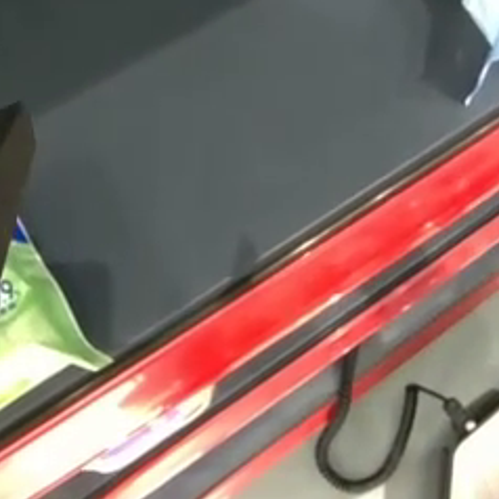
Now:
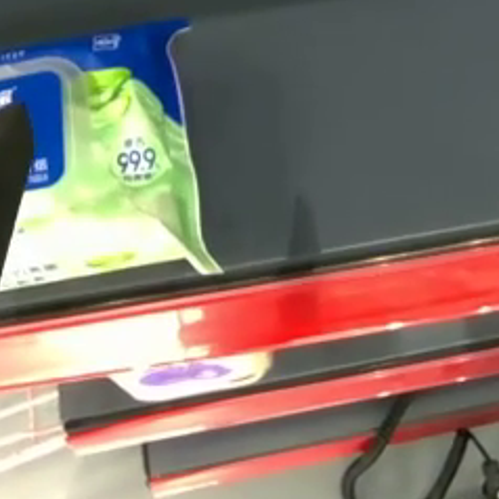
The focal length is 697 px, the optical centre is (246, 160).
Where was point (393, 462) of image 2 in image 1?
[354, 421]
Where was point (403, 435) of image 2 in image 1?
[360, 387]
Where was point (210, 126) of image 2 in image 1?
[55, 228]
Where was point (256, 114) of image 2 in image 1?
[93, 201]
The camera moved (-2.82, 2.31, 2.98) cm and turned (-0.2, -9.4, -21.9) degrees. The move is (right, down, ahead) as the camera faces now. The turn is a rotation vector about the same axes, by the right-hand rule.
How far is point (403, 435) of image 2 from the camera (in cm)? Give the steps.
In image 1: (360, 387)
Lens distortion: small
With the camera's turn undone = (360, 387) rotated by (0.2, 9.4, 21.9) degrees = (381, 440)
Parallax in x = 381 - 403 = -22 px
Pixels from centre = 381 - 246 = 135 px
Depth = (focal length * move right - pixels from centre * move ahead) / parallax = (697 * (-2.82) - 135 * 2.98) / (-22) = (-1965.54 - 402.3) / (-22) = -2367.84 / (-22) = 107.6 cm
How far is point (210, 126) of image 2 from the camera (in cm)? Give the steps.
In image 1: (55, 228)
Lens distortion: small
With the camera's turn undone = (55, 228) rotated by (0.2, 9.4, 21.9) degrees = (160, 171)
Parallax in x = 160 - 210 = -50 px
Pixels from centre = 160 - 246 = -86 px
Depth = (focal length * move right - pixels from centre * move ahead) / parallax = (697 * (-2.82) - (-86) * 2.98) / (-50) = (-1965.54 - (-256.28)) / (-50) = -1709.26 / (-50) = 34.2 cm
